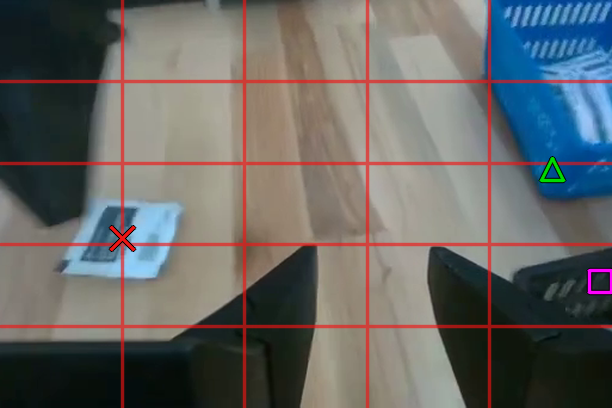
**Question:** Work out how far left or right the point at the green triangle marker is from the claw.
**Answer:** Should be 10.5cm to the right.

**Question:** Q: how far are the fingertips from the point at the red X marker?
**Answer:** My estimate: 16.8cm.

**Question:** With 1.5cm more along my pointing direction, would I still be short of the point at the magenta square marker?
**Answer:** Yes.

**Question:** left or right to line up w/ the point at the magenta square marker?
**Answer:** Confirmed: right.

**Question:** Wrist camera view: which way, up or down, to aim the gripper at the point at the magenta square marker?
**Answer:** Go down to aim at the point at the magenta square marker.

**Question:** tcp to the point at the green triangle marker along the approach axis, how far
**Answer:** 10.3cm from the fingertips.

